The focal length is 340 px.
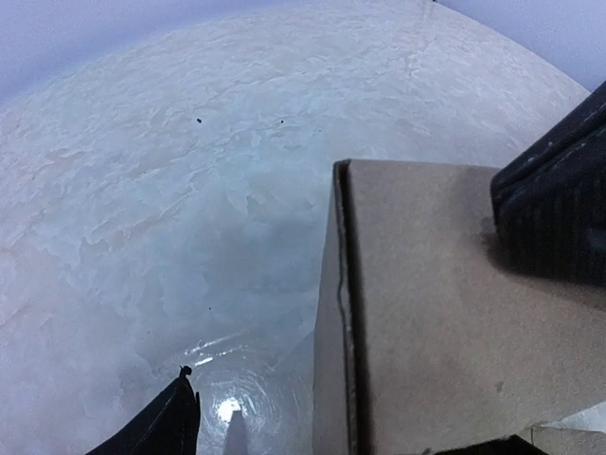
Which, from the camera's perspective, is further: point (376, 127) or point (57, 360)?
point (376, 127)

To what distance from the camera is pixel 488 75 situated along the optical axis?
1.071 ft

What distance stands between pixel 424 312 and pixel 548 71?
533mm

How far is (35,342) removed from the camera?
0.14m

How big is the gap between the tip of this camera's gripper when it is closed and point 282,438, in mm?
48

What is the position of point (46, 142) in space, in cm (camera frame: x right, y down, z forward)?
(-23.9, -7.9, 24.0)

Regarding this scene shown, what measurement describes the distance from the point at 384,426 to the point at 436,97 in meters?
0.30

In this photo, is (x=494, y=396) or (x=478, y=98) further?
(x=478, y=98)

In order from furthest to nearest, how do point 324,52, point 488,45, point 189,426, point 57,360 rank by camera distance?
point 488,45, point 324,52, point 57,360, point 189,426

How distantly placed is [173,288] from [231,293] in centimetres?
3.1

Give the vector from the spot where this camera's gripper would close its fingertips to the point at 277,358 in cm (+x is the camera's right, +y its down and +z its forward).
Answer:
(-1.3, 0.8, 4.9)

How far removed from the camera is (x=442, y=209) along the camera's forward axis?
0.210 feet

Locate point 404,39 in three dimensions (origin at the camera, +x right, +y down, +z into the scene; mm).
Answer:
(129, -241, 368)

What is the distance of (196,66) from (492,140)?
29.3 cm

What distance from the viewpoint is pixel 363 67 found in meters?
0.31

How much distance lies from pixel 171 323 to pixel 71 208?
0.399 feet

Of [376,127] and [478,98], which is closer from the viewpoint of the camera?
[376,127]

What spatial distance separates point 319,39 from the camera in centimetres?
35.2

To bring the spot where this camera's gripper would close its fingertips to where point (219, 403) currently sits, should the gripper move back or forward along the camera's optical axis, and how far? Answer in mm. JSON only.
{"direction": "forward", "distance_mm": 36}

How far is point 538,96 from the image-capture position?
31.1 cm

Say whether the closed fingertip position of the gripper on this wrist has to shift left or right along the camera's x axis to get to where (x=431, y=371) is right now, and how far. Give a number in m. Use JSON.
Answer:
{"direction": "right", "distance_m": 0.018}

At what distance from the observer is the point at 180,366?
13.9cm

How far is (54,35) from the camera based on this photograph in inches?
12.19

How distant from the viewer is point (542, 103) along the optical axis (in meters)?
0.30

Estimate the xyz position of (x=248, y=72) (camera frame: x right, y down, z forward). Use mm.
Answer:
(-53, -150, 296)

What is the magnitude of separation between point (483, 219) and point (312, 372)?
0.11 metres

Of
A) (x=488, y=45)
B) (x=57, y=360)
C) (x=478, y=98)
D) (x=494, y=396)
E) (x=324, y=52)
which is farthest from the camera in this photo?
(x=488, y=45)
